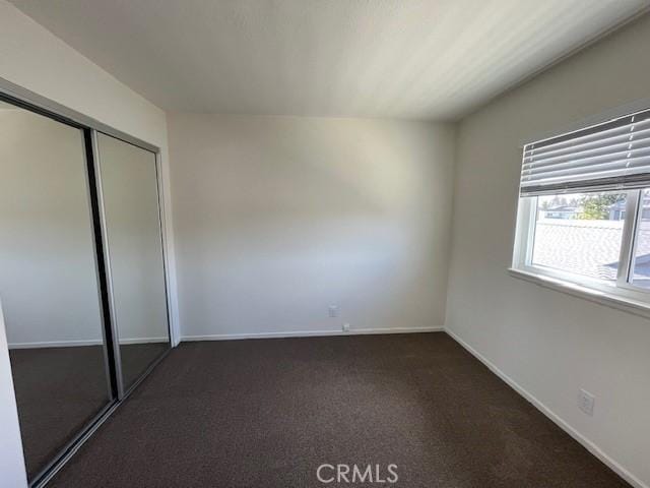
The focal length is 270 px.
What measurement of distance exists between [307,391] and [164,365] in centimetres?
146

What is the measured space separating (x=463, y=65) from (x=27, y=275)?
367 centimetres

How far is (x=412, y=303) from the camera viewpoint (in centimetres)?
325

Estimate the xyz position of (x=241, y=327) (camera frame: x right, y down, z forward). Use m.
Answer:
(-0.98, 0.98, 3.10)

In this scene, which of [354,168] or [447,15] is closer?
[447,15]

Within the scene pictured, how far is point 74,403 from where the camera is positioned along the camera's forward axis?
6.44 feet

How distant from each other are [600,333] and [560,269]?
1.64 feet

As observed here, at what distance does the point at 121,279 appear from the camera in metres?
2.14

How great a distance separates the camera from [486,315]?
2553 mm

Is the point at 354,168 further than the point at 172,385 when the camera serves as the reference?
Yes

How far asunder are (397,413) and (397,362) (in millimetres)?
706

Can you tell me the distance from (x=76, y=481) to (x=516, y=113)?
150 inches

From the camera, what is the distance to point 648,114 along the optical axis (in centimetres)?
137

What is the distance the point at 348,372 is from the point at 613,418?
1.73 m

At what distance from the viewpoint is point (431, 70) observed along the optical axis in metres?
1.91

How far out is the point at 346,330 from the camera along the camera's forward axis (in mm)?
3205

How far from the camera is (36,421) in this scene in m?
1.78

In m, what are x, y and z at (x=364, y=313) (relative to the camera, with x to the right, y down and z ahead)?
(0.47, 0.84, 3.21)

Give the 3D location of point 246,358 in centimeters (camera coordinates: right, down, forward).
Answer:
(-80, 116, 270)

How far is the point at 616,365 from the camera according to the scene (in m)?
1.50

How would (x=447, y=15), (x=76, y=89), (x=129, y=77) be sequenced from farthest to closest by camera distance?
(x=129, y=77) > (x=76, y=89) > (x=447, y=15)

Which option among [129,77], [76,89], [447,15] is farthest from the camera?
[129,77]

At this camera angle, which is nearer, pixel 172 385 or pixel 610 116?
pixel 610 116
